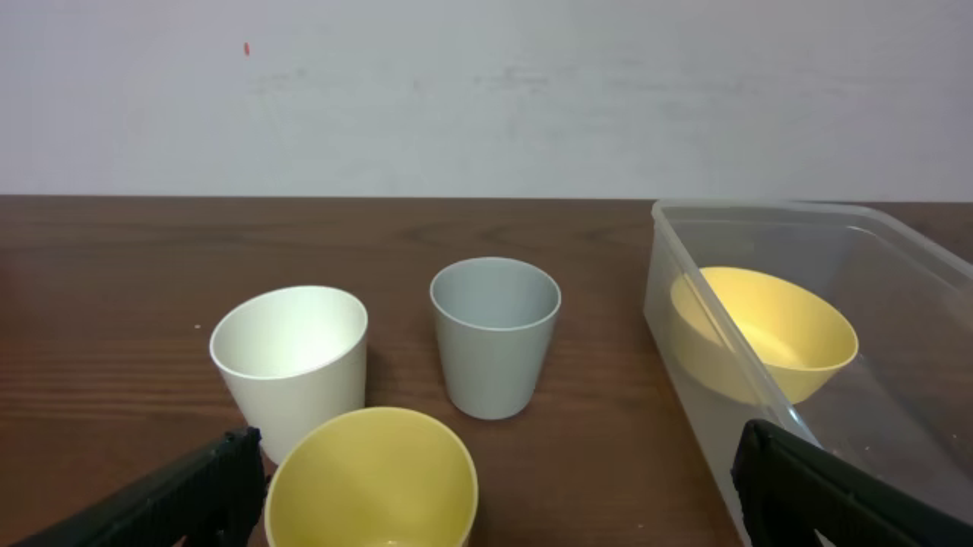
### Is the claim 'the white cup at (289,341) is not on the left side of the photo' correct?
No

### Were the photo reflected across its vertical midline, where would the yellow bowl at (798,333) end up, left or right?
Left

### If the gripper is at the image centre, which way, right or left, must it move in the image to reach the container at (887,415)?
Right

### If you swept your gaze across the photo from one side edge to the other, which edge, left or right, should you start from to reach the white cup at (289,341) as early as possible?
Left

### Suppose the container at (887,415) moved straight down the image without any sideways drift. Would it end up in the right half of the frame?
Yes

